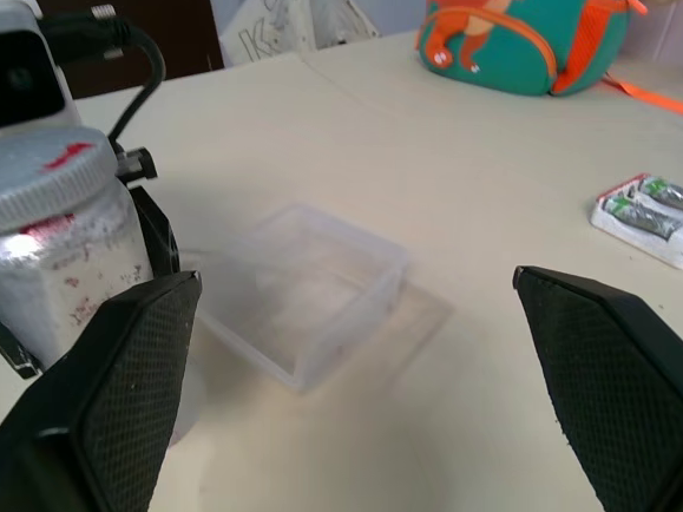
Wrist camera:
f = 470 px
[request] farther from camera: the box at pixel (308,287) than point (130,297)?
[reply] Yes
